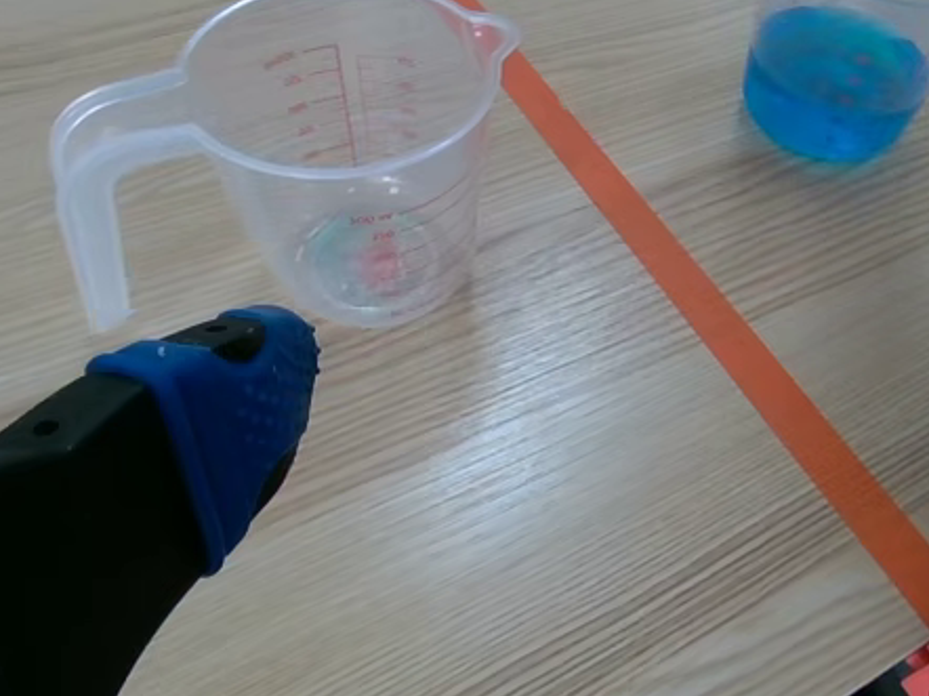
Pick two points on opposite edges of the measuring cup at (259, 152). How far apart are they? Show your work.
Physical span: about 12.1 cm
Opposite edges: (51, 155), (484, 149)
Span in the image = sqrt((484 - 51)^2 + (155 - 149)^2) = 433 px
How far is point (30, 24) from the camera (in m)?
0.372
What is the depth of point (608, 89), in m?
0.383
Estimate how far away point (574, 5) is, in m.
0.421
